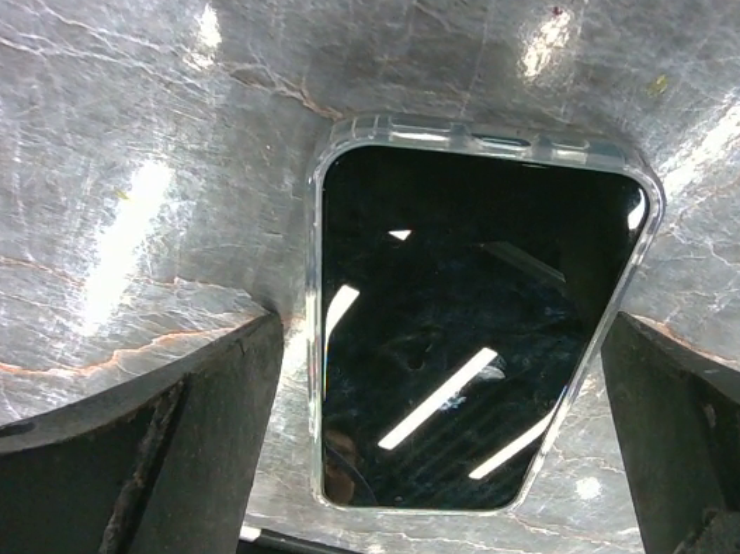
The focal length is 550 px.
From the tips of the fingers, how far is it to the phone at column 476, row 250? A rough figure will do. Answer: 3cm
